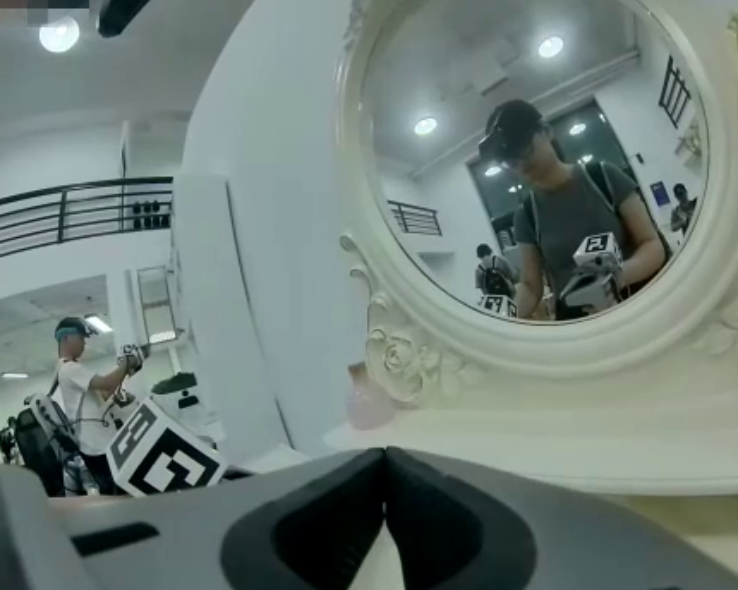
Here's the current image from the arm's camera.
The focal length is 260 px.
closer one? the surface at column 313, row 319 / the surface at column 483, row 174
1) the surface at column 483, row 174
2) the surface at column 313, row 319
1
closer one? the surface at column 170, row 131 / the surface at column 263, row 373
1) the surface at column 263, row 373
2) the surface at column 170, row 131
1
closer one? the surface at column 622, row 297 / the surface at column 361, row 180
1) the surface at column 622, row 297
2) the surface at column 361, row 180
1
